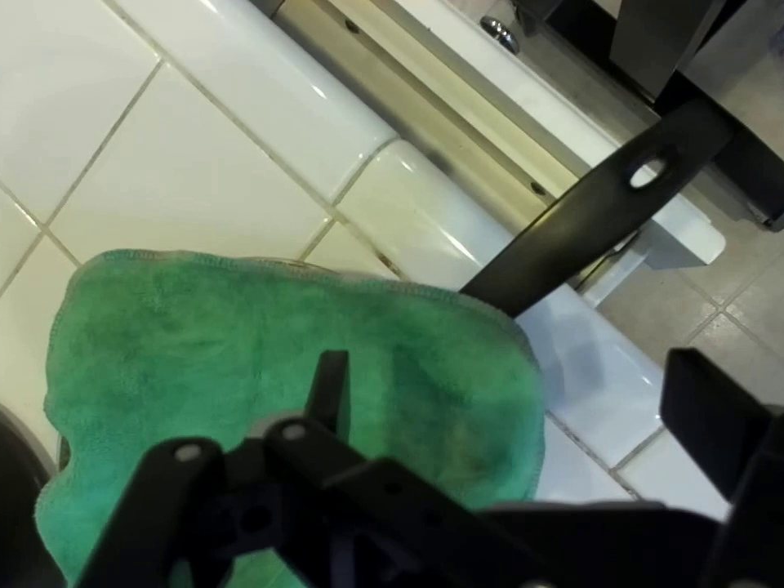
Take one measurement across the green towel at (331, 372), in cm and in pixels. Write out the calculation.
True size ~ 15.9 cm
Edges: (53, 425), (525, 336)
Size in pixels = sqrt((525 - 53)**2 + (425 - 336)**2) = 480 px
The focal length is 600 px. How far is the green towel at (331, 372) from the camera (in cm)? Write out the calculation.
Depth = focal length * true size / size in pixels = 600 * 15.9 / 480 = 19.9 cm
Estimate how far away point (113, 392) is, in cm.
20.5
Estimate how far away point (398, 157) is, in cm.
25.5
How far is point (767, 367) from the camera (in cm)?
107.5
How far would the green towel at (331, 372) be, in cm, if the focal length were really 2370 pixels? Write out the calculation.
Depth = focal length * true size / size in pixels = 2370 * 15.9 / 480 = 78.5 cm
